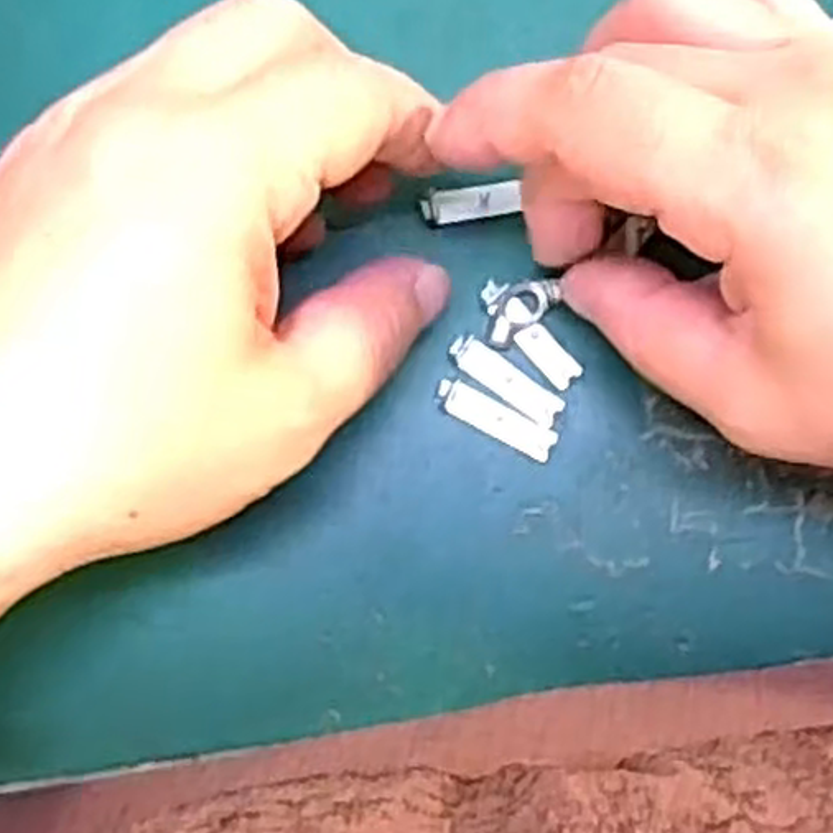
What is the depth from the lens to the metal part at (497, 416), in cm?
26.6
